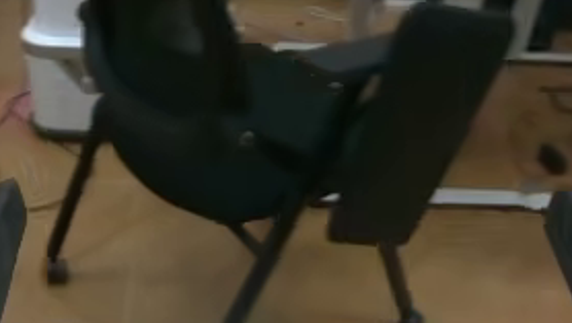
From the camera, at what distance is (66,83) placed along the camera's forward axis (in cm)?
178.2

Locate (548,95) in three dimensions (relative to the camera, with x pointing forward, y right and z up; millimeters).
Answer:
(2369, 887, 216)

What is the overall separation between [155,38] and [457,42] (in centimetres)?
39.4

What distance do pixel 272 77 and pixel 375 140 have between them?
15.56 inches

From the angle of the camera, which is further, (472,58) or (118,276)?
(118,276)

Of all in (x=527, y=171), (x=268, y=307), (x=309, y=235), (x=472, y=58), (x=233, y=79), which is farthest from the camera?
(x=527, y=171)

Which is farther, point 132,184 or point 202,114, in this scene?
point 132,184

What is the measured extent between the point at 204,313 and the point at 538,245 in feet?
2.712

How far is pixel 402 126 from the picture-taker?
0.847 meters

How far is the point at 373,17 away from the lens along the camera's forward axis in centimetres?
289.7

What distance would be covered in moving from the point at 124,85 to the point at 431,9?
1.554 feet

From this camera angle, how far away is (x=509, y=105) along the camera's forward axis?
7.437ft

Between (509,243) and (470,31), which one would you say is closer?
(470,31)

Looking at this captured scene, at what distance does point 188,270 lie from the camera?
1.450 m

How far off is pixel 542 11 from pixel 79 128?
6.151 ft

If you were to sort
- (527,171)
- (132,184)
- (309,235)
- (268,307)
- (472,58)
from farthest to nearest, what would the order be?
(527,171) → (132,184) → (309,235) → (268,307) → (472,58)

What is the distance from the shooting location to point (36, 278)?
4.505ft

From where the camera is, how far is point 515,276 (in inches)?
59.82

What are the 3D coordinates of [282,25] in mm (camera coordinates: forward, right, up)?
(2732, -18, 534)

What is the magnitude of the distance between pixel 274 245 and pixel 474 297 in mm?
711

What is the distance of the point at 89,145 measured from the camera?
1259 millimetres

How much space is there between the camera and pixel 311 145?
0.883 meters

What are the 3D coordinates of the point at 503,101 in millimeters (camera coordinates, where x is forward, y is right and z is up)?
(2293, 713, 190)
